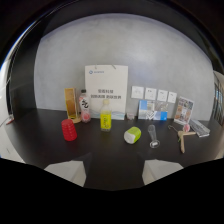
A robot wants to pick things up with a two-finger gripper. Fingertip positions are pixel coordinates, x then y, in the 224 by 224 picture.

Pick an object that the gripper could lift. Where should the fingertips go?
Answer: [[123, 137], [141, 135]]

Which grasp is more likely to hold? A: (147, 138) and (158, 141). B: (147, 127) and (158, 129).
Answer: A

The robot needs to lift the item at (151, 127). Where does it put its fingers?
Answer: [[146, 136], [157, 137]]

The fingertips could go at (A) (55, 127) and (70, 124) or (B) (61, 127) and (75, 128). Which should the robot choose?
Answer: B

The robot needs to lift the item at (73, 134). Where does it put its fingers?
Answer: [[60, 129], [76, 125]]

